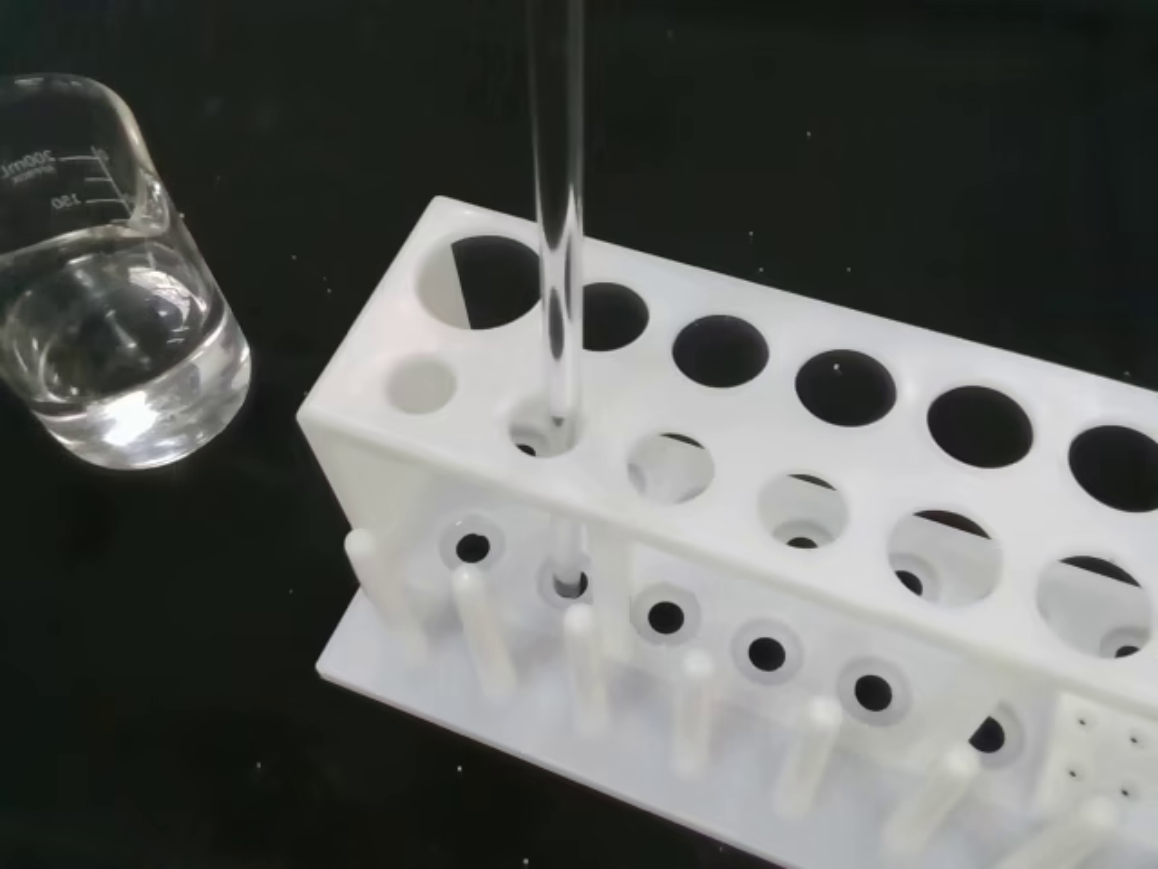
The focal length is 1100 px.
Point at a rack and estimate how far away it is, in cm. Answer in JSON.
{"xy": [869, 444], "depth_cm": 23.0}
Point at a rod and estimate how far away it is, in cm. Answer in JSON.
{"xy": [556, 219], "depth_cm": 18.4}
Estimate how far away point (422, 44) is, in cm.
43.4
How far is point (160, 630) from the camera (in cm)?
31.1
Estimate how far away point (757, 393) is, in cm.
23.8
